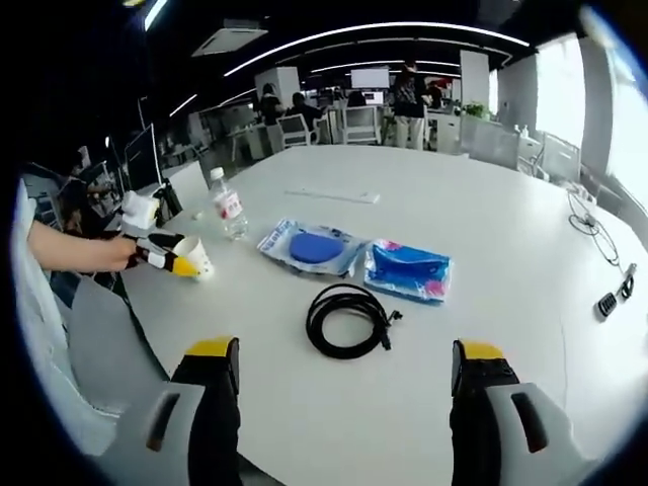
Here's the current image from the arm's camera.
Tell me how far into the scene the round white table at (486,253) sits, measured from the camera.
0.353 m.
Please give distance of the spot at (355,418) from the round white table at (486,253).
0.368 m.
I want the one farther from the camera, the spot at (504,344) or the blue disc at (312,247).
The blue disc at (312,247).
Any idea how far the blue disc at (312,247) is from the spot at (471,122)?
2.016 m.
